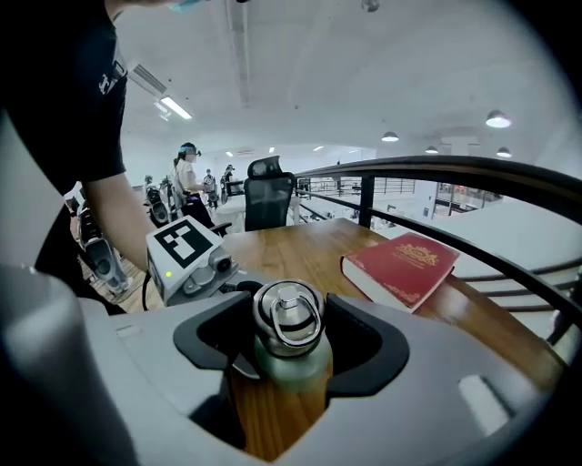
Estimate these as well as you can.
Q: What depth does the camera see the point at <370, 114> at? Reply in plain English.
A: Looking through the camera, the point at <370, 114> is about 3.08 m away.
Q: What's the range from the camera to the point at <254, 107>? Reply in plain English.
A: The depth of the point at <254, 107> is 2.98 m.
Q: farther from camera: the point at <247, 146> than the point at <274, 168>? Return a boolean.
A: true
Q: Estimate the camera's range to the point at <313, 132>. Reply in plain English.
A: The point at <313, 132> lies at roughly 3.82 m from the camera.
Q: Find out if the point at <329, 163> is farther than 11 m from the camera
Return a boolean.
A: false
